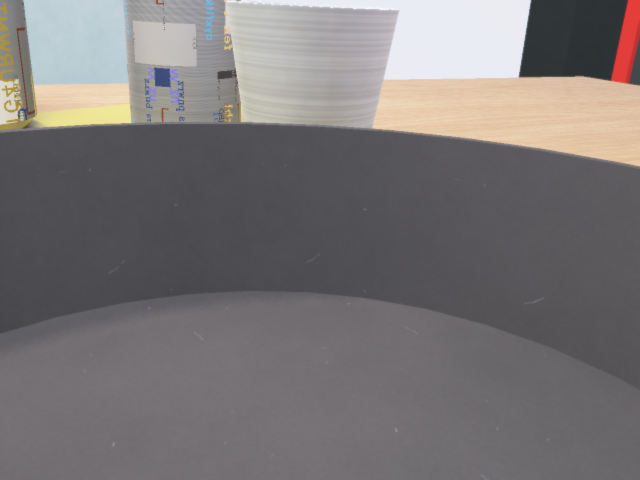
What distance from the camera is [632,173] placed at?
0.148 metres

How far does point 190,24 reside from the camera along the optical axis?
1.085ft

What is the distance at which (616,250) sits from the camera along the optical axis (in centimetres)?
14.5

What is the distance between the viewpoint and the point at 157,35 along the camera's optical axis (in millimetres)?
332

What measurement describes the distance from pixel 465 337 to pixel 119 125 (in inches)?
4.17

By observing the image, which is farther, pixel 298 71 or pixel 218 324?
pixel 298 71

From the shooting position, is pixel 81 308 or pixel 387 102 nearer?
pixel 81 308

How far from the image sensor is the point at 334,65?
247 mm

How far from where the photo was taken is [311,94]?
25.2cm

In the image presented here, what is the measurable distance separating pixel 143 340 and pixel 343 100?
148mm

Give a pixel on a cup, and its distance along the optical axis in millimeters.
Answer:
(310, 61), 245 millimeters

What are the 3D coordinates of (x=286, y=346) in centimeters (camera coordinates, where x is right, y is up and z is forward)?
(-0.8, -2.5, 14.3)

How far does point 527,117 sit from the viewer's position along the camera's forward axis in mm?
480

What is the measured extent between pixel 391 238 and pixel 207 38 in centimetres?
21.6

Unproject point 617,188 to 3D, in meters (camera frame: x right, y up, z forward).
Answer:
(0.072, 0.012, 0.149)

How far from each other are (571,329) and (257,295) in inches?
3.12

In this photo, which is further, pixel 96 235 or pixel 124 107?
pixel 124 107

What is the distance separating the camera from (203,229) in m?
0.169
